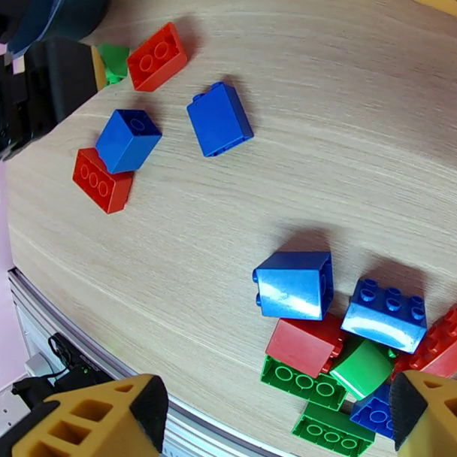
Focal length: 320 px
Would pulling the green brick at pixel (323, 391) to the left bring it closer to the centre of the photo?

yes

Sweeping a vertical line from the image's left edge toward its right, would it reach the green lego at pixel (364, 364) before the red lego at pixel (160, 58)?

no

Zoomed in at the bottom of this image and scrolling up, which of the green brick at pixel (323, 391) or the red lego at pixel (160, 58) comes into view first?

the green brick

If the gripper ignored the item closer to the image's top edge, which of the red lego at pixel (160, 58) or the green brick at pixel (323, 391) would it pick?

the green brick

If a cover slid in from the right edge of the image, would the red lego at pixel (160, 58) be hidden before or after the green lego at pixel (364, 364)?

after

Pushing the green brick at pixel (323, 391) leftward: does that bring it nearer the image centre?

yes

